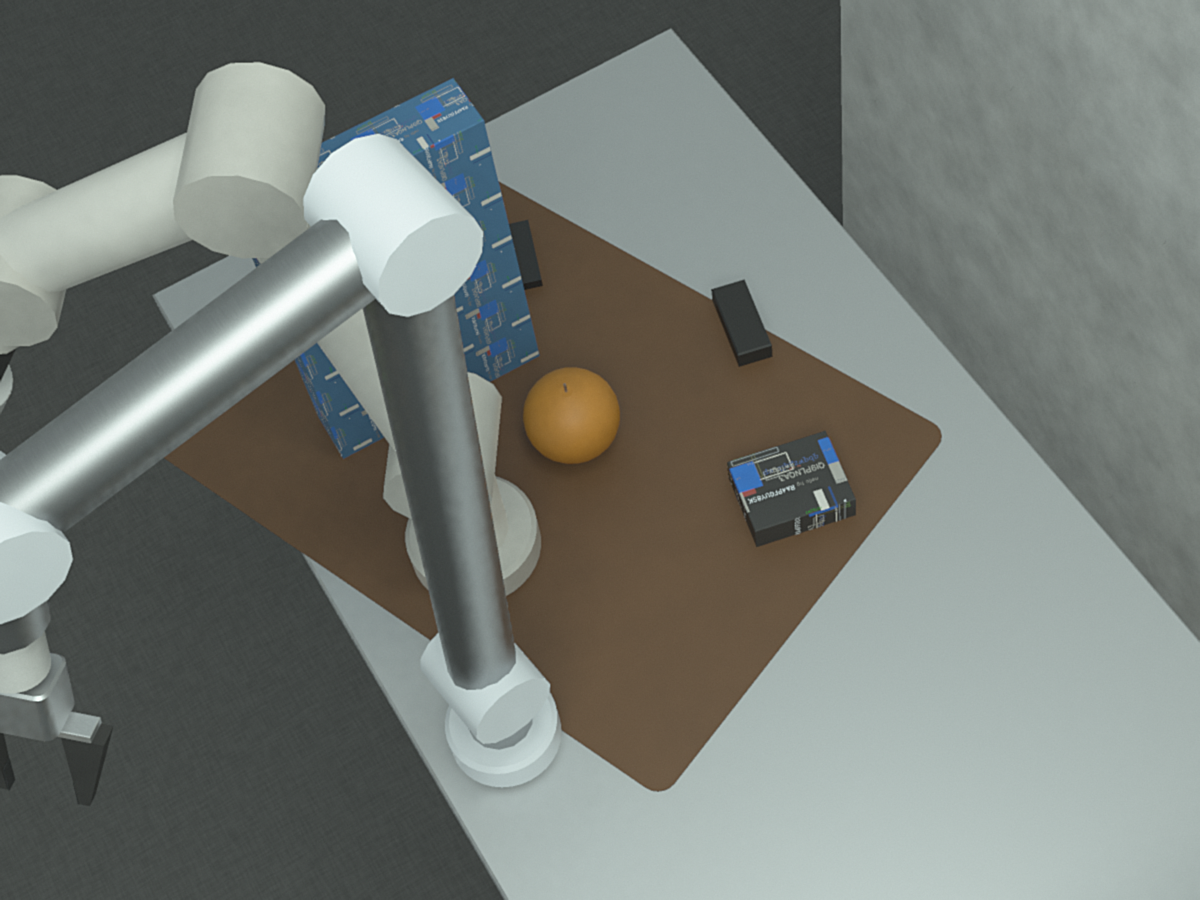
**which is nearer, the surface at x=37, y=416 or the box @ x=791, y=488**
the box @ x=791, y=488

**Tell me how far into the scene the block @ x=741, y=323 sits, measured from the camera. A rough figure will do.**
6ft

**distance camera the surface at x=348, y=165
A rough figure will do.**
4ft

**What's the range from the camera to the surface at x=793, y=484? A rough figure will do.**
6ft

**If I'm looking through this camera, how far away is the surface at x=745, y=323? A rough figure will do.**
6ft

